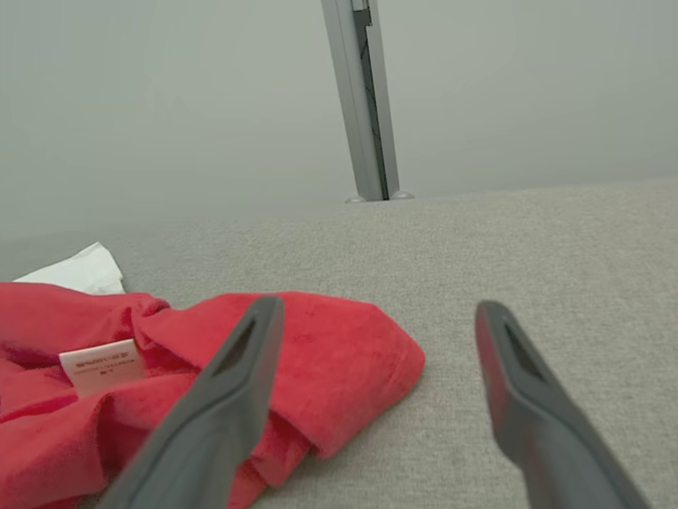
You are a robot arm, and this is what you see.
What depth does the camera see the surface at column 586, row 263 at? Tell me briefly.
Roughly 11.0 inches.
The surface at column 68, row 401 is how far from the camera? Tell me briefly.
About 7.8 inches.
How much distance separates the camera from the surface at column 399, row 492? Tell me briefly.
Maybe 7.0 inches.
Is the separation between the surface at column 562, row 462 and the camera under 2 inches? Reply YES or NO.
NO.
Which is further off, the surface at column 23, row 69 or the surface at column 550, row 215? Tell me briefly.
I think the surface at column 23, row 69.
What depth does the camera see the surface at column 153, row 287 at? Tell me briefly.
I'd say 13.6 inches.
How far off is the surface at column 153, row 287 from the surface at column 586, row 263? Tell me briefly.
Looks like 11.0 inches.
